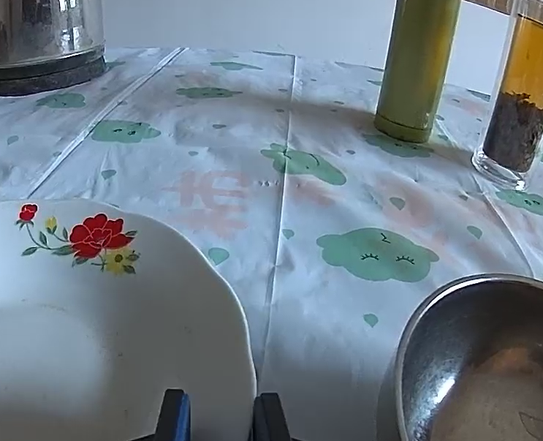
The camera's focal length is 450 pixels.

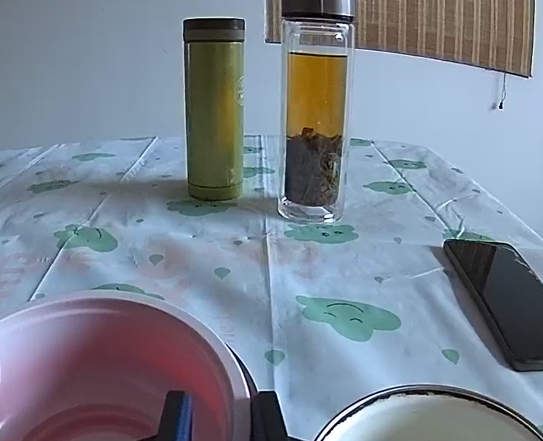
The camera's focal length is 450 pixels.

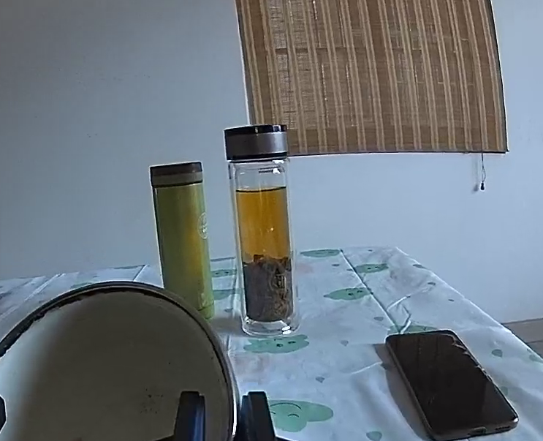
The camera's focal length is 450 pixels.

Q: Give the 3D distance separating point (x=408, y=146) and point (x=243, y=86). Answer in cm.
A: 73.6
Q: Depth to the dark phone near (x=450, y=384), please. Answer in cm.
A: 33.2
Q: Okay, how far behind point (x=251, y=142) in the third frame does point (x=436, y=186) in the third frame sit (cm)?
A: 146.0
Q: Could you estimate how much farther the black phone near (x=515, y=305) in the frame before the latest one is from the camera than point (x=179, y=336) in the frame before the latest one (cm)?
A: 14.7
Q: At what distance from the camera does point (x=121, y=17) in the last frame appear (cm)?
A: 168.9
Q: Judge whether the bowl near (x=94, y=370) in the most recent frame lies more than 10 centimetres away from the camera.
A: yes
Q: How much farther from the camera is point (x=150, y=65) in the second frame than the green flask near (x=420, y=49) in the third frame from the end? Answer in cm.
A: 127.6
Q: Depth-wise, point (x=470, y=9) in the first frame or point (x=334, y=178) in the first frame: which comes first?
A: point (x=334, y=178) in the first frame
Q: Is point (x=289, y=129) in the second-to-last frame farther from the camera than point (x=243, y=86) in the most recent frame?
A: no
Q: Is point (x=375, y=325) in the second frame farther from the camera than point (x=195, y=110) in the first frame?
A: no
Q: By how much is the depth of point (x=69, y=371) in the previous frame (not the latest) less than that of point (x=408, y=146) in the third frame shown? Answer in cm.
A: 172.3
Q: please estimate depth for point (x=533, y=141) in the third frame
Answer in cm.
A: 187.6
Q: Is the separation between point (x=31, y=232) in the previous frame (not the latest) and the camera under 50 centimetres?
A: yes
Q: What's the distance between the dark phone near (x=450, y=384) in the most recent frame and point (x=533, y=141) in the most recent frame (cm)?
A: 197.6
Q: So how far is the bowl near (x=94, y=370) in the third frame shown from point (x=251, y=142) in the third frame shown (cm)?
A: 31.6
